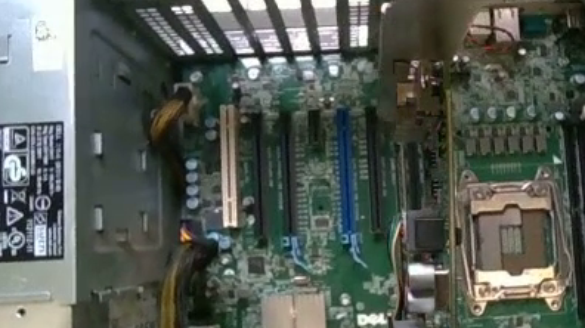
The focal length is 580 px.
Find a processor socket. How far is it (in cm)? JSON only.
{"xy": [514, 247], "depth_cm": 41.6}
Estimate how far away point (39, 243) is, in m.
0.264
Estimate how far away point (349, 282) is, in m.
0.412
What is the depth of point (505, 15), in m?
0.404
